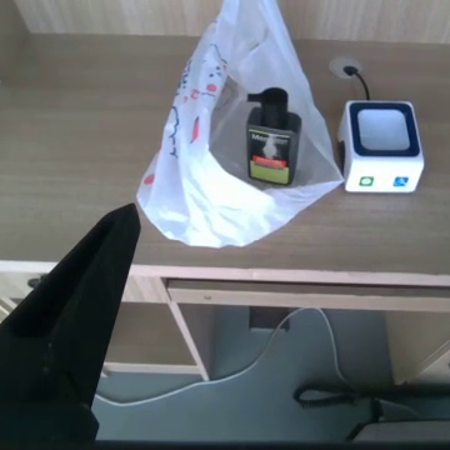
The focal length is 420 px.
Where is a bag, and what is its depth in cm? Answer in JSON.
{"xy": [213, 208], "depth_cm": 43.7}
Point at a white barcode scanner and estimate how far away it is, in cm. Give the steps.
Pixel: (379, 133)
Edges: (380, 101), (380, 191)
Size in the image = 191 - 101 = 90 px
True size: about 12.1 cm
Distance from the camera = focal length * true size / size in the image = 420 * 12.1 / 90 = 56.5 cm
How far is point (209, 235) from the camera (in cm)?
45.7
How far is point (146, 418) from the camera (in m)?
1.049
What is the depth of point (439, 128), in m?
0.622
